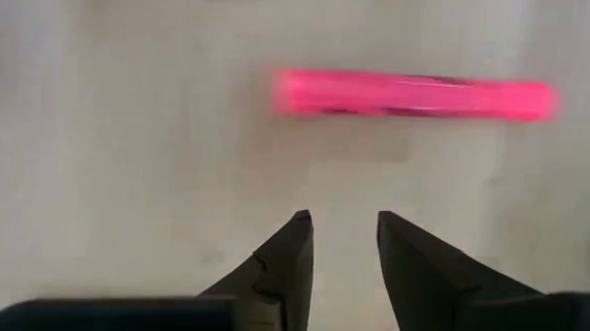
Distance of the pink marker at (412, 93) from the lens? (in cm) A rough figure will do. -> Maybe 14 cm.
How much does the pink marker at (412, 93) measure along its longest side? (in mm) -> Around 133 mm long.
